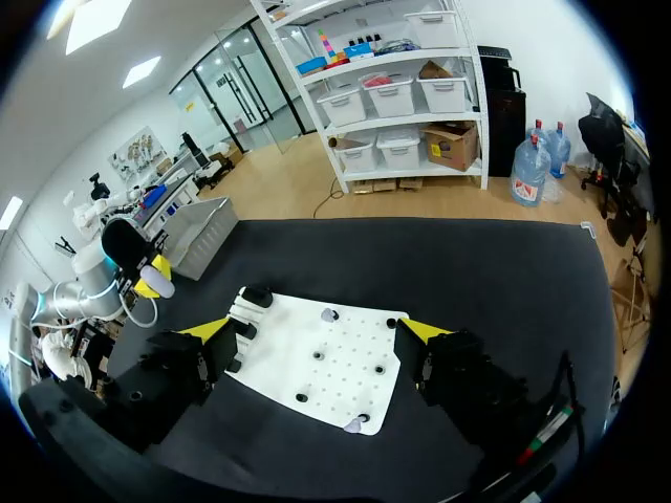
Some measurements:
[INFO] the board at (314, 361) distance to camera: 0.257m
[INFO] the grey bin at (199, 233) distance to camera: 0.472m
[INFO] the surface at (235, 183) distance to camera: 3.033m
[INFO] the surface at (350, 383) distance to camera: 0.221m
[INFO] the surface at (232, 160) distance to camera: 3.581m
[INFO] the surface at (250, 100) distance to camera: 3.140m
